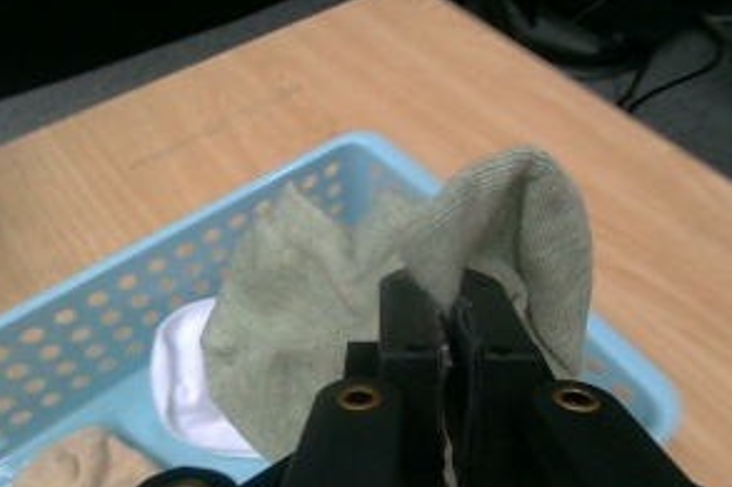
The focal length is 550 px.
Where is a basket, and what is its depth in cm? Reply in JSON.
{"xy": [38, 378], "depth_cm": 25.4}
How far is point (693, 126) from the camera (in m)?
1.363
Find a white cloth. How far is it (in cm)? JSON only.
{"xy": [193, 418], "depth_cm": 27.0}
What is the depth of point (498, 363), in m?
0.077
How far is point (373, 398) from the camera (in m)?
0.073
